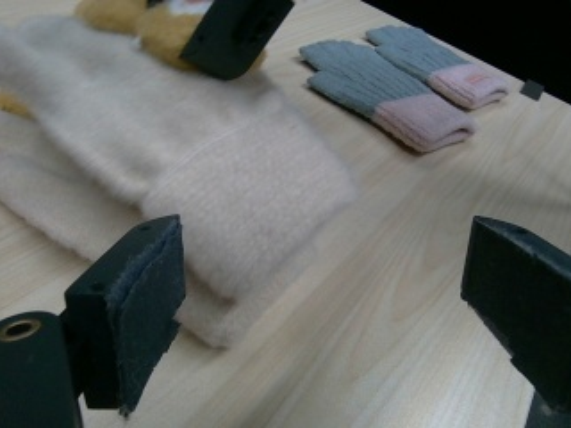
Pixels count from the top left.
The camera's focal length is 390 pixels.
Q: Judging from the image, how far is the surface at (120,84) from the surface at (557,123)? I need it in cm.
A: Measured in 3D, the distance from the surface at (120,84) to the surface at (557,123) is 41.3 cm.
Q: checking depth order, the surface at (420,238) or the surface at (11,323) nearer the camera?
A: From the camera's viewpoint, the closer of the surface at (420,238) and the surface at (11,323) is the surface at (11,323).
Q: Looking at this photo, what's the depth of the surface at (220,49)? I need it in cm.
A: The camera depth at the surface at (220,49) is 13.7 cm.
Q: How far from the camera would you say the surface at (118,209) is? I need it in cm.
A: The camera depth at the surface at (118,209) is 17.0 cm.
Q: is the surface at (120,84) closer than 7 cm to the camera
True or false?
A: false
